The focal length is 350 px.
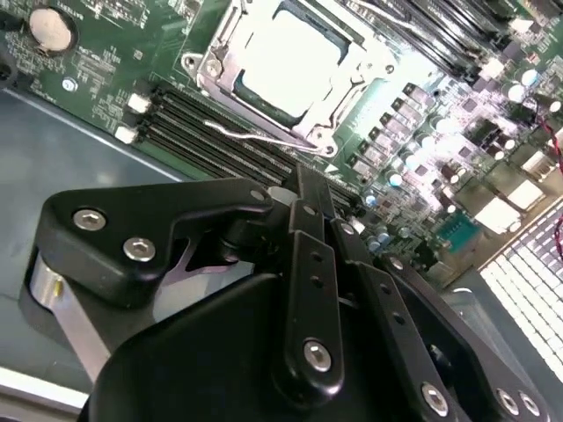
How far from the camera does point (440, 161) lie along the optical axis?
22.1 cm

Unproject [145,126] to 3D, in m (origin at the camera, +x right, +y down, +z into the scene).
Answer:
(-0.076, -0.046, 0.195)

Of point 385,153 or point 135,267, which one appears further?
point 385,153

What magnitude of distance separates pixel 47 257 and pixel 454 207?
0.22 m

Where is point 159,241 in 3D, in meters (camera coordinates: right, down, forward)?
(-0.027, 0.007, 0.079)

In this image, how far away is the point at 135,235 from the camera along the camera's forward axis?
0.08 metres

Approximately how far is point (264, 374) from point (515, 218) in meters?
0.20

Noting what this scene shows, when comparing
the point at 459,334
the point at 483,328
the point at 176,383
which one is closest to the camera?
the point at 176,383

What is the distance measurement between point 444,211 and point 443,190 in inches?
0.69

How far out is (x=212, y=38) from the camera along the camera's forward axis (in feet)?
0.60

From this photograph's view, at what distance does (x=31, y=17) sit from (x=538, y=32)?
0.26 m

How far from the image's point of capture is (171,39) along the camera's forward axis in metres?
0.18

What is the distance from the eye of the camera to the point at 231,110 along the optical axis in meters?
0.20

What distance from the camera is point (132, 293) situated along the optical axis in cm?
7.1

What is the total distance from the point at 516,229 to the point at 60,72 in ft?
0.92

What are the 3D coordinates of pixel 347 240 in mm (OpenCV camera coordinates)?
(23, 11, 119)

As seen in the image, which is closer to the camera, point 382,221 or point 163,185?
point 163,185

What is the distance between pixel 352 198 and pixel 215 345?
0.18 metres

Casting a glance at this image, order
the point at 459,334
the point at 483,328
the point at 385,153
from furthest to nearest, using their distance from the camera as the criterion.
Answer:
the point at 385,153
the point at 483,328
the point at 459,334

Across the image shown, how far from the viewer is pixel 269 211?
115 millimetres

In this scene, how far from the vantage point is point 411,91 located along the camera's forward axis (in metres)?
0.20

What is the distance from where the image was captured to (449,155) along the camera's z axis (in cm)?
21.9
